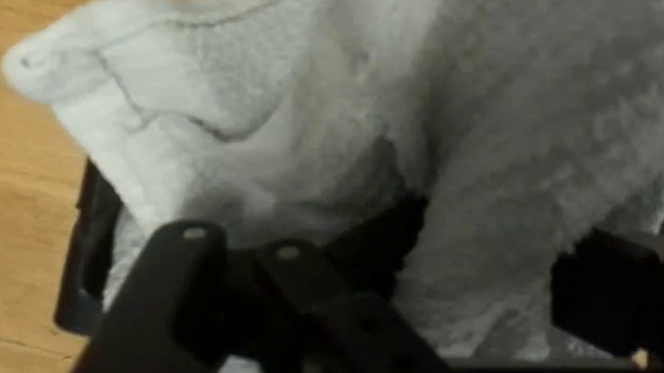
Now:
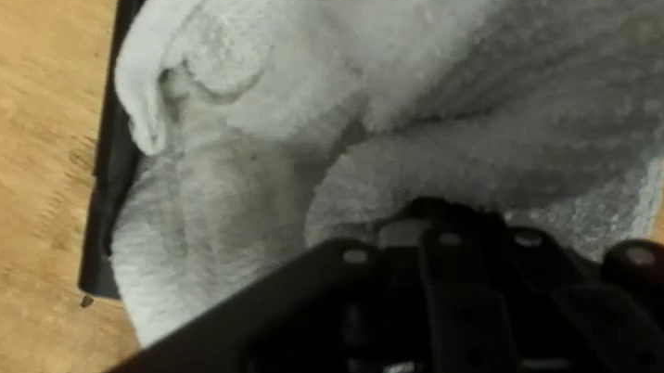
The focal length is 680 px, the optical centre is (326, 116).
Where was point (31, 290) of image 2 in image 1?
out of view
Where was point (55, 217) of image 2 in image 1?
hidden
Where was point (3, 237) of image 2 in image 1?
hidden
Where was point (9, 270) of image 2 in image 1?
out of view
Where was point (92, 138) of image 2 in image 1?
hidden
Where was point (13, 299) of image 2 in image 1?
out of view
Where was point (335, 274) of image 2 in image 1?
on the gripper
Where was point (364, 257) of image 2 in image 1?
on the gripper
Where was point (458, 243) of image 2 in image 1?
on the gripper
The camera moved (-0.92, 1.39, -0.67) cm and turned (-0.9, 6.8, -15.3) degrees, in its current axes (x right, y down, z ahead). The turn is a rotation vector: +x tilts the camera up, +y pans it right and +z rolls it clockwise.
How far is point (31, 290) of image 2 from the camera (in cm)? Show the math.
Match in image 1: out of view, so can't triangulate
Depth by eye ~ 30.8 cm
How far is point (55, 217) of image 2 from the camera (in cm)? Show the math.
Match in image 1: hidden, so can't triangulate
Depth by eye ~ 30.1 cm
